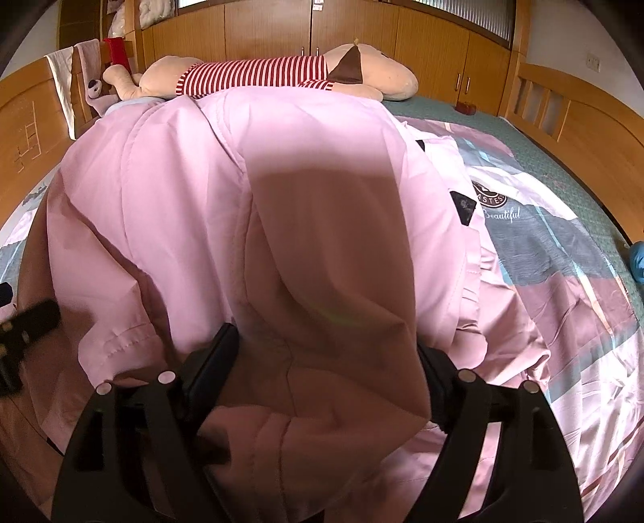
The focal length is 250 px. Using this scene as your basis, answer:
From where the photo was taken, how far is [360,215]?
9.6 centimetres

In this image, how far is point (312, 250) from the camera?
9.1 cm

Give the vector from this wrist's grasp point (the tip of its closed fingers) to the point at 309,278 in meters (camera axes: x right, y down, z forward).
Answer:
(-0.004, -0.031, -0.040)

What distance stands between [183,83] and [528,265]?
1.03 metres

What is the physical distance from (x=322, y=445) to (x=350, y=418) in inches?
0.58

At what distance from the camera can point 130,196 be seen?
0.10 meters

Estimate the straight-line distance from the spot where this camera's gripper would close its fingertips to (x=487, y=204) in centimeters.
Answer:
29.9

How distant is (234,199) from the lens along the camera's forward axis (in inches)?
4.06

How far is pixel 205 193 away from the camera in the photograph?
104 millimetres

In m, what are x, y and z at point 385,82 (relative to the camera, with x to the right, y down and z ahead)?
(0.220, -0.588, 0.631)

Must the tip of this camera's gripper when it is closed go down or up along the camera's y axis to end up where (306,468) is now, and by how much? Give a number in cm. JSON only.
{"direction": "down", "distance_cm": 1.9}

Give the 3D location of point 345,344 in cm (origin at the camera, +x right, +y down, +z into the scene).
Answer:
(1.0, 2.9, 8.4)

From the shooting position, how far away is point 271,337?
0.10 m

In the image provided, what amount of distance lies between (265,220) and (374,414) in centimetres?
8.2

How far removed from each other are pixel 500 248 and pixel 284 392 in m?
0.27

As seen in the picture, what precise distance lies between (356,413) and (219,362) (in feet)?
0.17

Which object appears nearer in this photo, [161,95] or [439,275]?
[439,275]

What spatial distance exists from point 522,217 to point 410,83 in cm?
67.5

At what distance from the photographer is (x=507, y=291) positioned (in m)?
0.14

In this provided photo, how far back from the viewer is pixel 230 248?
3.91 inches

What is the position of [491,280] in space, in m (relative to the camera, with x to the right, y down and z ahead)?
(0.124, 0.012, 0.147)

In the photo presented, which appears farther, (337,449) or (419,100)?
(419,100)

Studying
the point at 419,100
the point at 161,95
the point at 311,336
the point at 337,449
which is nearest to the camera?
the point at 337,449

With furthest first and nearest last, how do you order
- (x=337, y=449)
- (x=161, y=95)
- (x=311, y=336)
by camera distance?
(x=161, y=95)
(x=311, y=336)
(x=337, y=449)

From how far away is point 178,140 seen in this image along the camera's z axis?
4.04 inches

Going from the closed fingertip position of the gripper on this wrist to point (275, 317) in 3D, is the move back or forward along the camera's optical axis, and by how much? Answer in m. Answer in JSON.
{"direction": "back", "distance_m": 0.037}

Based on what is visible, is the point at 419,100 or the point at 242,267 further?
the point at 419,100
